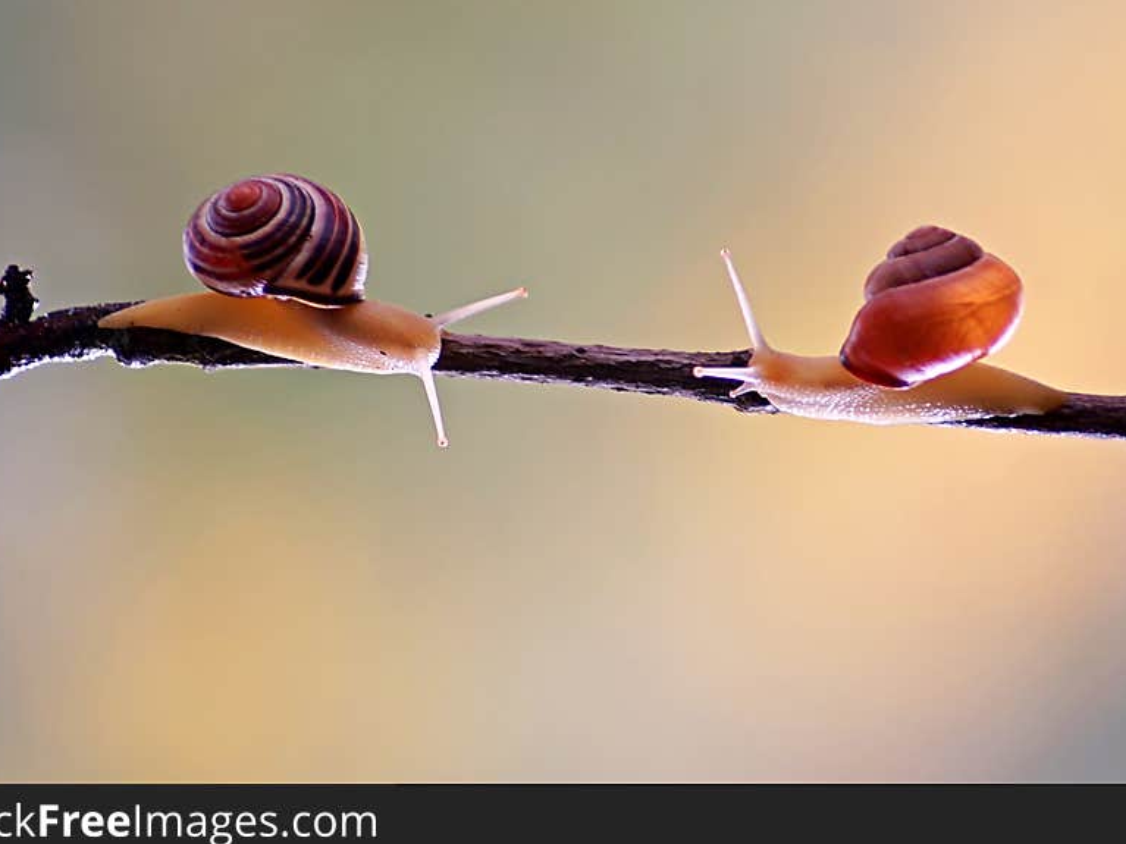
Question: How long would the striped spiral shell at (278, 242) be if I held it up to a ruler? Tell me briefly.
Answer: Estimated 0.021 metres.

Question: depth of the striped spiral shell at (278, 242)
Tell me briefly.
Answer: Around 0.165 metres.

